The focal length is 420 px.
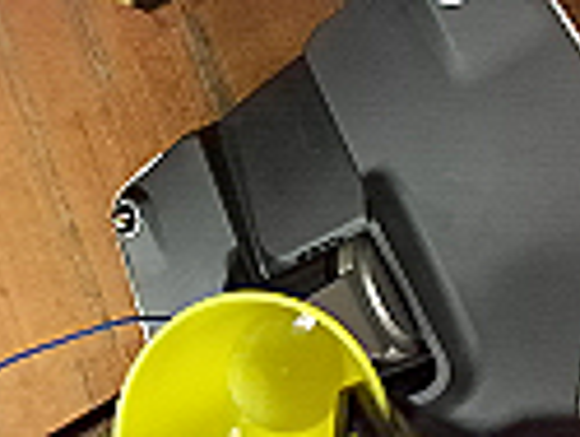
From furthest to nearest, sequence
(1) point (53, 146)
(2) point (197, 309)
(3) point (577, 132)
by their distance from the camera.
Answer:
1. (1) point (53, 146)
2. (3) point (577, 132)
3. (2) point (197, 309)

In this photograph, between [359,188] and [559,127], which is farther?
[359,188]

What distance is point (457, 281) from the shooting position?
38.4cm

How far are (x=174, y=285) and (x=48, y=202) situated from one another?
82.9 cm

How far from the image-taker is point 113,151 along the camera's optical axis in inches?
42.14

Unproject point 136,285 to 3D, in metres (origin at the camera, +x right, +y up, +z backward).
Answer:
(-0.234, -0.104, -0.660)

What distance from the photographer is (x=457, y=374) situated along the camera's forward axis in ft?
1.242

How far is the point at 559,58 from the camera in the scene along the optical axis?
347 mm

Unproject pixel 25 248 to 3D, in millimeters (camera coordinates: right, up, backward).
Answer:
(-813, -93, -1342)

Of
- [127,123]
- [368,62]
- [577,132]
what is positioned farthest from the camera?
[127,123]

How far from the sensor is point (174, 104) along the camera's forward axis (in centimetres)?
94.6

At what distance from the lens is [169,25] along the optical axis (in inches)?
36.12

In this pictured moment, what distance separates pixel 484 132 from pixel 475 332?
0.185 m

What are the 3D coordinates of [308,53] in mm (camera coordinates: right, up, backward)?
(22, 186, -472)

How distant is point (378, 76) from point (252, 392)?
35.9 centimetres

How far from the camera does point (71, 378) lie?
4.370 feet

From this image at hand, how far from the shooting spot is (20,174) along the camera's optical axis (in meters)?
1.294

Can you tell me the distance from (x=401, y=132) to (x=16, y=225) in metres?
1.336

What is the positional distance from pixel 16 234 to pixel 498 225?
1.430 metres

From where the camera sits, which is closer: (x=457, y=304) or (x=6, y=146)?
(x=457, y=304)

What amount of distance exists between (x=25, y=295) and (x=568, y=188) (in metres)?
1.521

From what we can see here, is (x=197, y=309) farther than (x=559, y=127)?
No

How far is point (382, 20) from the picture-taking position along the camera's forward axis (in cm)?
42.1
